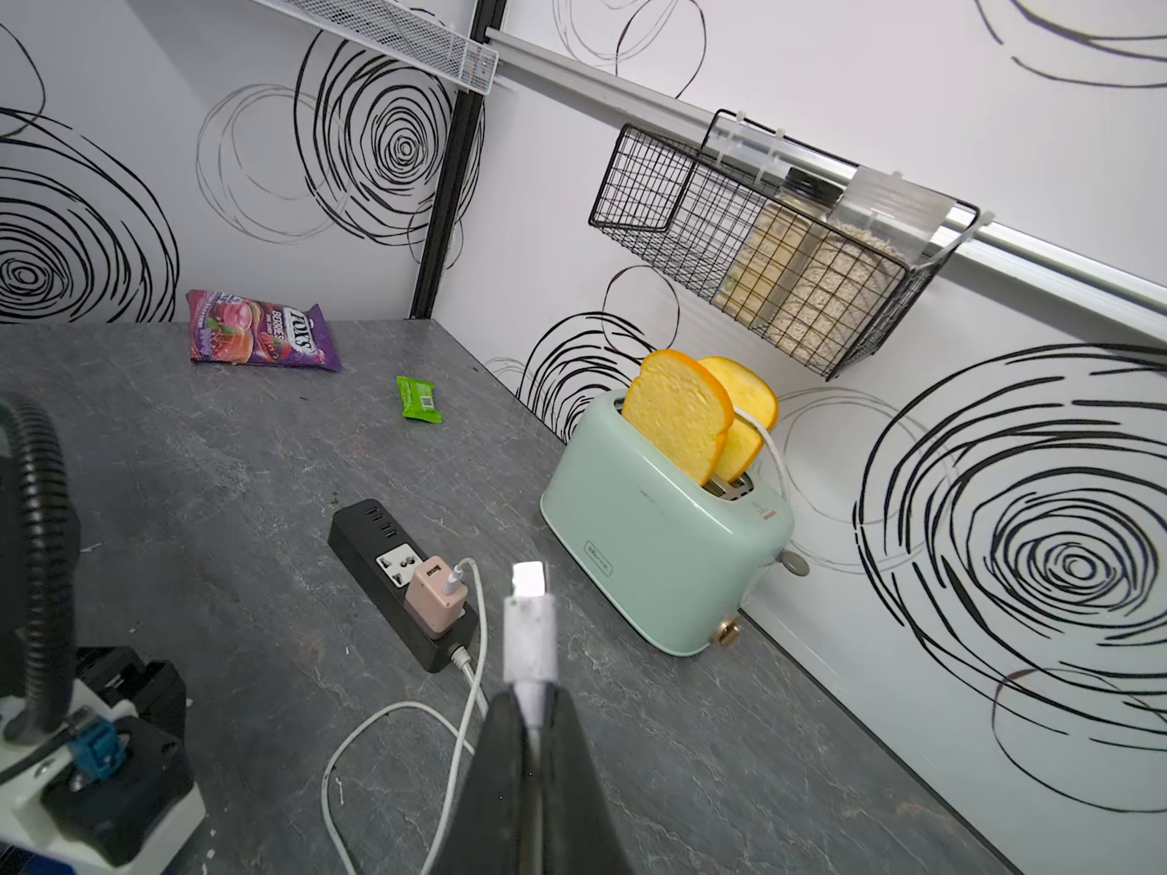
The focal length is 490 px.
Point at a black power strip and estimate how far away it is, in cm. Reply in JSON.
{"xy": [380, 554], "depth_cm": 42.9}
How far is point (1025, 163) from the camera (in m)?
0.398
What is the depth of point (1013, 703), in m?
0.463
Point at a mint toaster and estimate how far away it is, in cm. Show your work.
Position in the image: (672, 542)
Edges: (558, 466), (747, 589)
Size in pixels = sqrt((747 - 558)**2 + (589 - 466)**2) = 225 px
Real size ~ 21.4 cm
Depth = focal length * real size / size in pixels = 490 * 21.4 / 225 = 46.6 cm
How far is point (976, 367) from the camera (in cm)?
44.5
